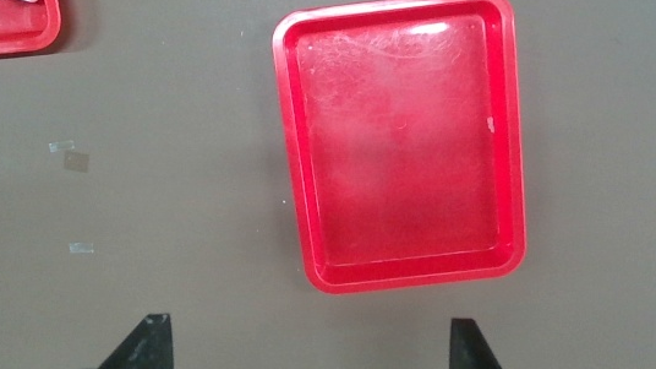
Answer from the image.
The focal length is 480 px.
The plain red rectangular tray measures 26.3 cm across.
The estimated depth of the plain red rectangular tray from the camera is 56.3 cm.
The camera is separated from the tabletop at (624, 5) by 53.0 cm.
